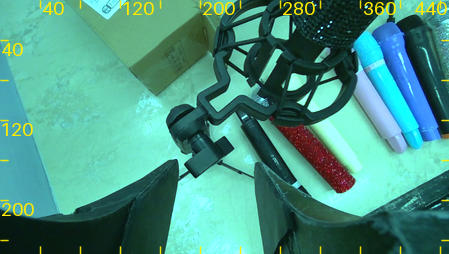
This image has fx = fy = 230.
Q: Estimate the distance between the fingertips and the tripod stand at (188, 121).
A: The gap is 4.8 cm.
